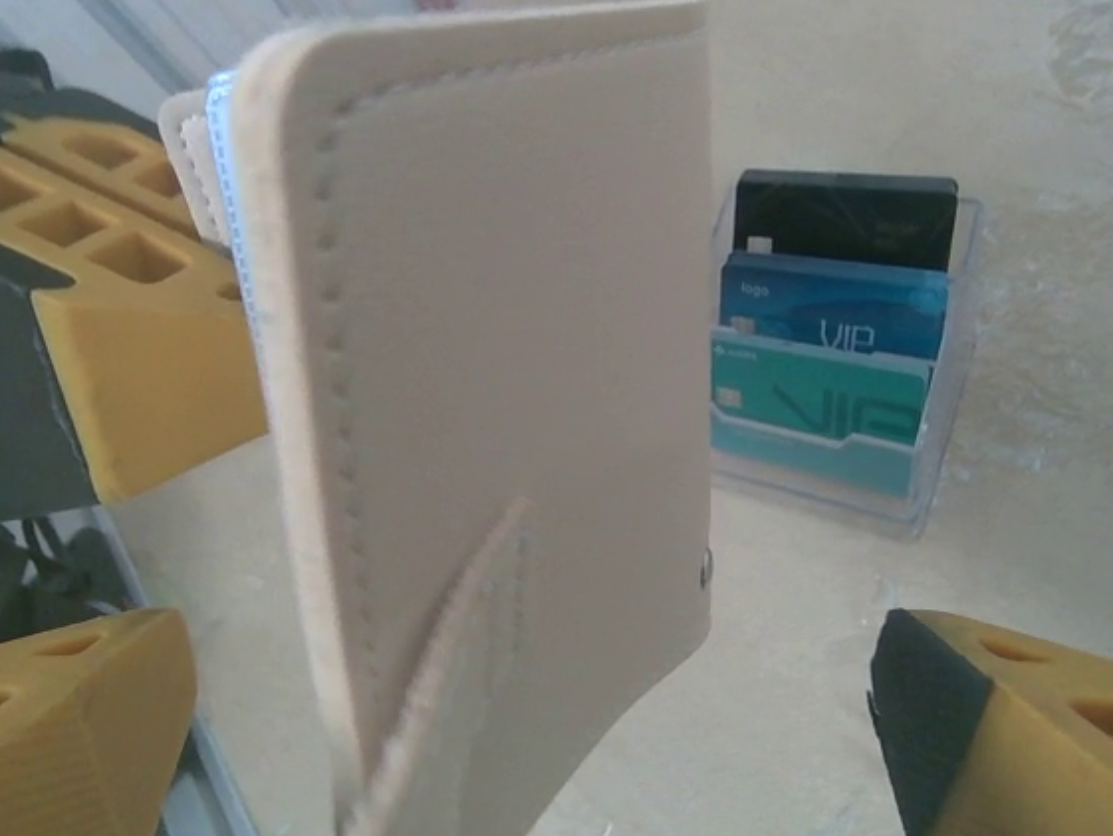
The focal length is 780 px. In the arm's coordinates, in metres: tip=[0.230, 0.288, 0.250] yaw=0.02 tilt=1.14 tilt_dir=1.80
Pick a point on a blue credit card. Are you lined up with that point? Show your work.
Blue credit card: at (836, 304)
Where the gripper would land if it went straight down: (534, 646)
Offset right in the image ~ 0.051 m
Offset up in the image ~ 0.175 m
Image right, in the arm's axes = (cos(yaw), sin(yaw)) = (cos(0.02), sin(0.02)) = (1.000, 0.020)
Image up, in the arm's axes = (-sin(yaw), cos(yaw)) = (-0.020, 1.000)
Move = offset right * image right + offset up * image up = 0.051 * (1.000, 0.020) + 0.175 * (-0.020, 1.000) = (0.048, 0.176) m
Target = tip + move = (0.230, 0.288) + (0.048, 0.176) = (0.278, 0.464) m
Distance to move = sqrt(0.048**2 + 0.176**2) = 0.182 m
Lined up (within 0.02 m)? 0.182 >= 0.02, so no
